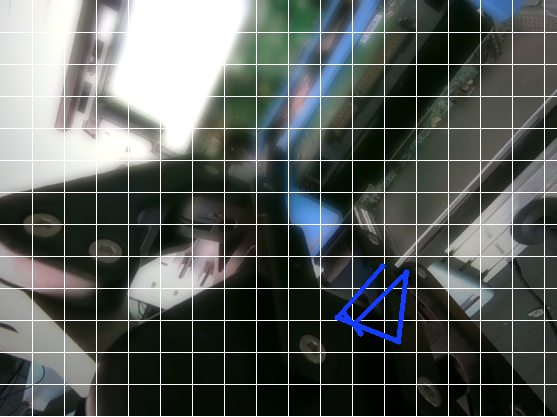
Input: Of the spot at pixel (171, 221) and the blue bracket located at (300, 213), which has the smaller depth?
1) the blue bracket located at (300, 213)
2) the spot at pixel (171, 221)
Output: 2) the spot at pixel (171, 221)
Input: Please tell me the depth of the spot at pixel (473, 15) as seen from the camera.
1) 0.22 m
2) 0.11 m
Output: 2) 0.11 m
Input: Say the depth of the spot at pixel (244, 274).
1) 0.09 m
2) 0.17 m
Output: 1) 0.09 m
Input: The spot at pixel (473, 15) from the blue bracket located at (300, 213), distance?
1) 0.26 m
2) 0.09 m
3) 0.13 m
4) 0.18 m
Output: 2) 0.09 m
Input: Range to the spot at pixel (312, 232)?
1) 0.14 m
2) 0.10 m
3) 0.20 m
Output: 1) 0.14 m
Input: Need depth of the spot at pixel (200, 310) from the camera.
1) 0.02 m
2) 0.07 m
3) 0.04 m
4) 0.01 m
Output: 2) 0.07 m
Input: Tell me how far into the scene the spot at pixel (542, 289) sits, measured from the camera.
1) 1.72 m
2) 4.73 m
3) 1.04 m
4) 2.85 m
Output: 1) 1.72 m
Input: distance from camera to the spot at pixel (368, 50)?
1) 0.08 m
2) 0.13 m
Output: 2) 0.13 m
